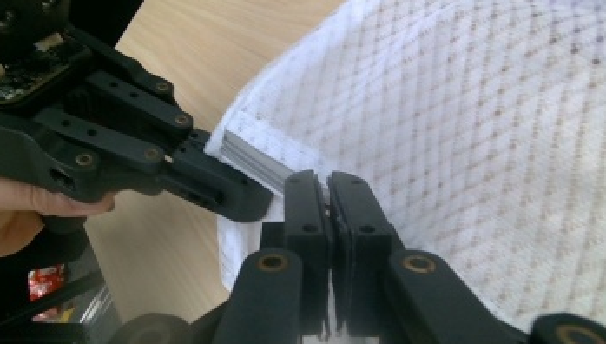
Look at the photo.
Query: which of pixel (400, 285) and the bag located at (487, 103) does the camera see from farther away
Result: The bag located at (487, 103).
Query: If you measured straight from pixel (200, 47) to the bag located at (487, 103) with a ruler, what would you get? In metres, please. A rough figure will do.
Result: 0.23 metres.
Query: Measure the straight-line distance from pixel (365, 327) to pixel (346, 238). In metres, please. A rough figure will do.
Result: 0.02 metres.
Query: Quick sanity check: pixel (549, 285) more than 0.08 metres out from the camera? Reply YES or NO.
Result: YES.
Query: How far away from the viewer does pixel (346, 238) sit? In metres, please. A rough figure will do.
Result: 0.08 metres.
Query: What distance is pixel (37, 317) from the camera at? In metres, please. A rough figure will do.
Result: 1.37 metres.
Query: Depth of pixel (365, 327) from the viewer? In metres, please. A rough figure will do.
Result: 0.08 metres.
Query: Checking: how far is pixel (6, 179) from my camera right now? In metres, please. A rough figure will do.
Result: 0.12 metres.
